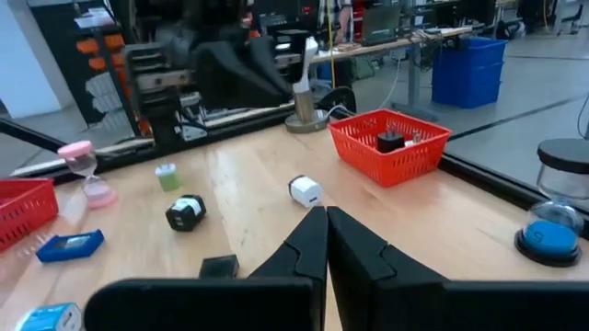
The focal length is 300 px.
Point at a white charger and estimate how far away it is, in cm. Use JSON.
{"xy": [306, 191], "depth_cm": 37.0}
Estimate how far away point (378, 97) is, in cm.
344.3
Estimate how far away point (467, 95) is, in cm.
276.4
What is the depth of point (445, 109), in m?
2.910
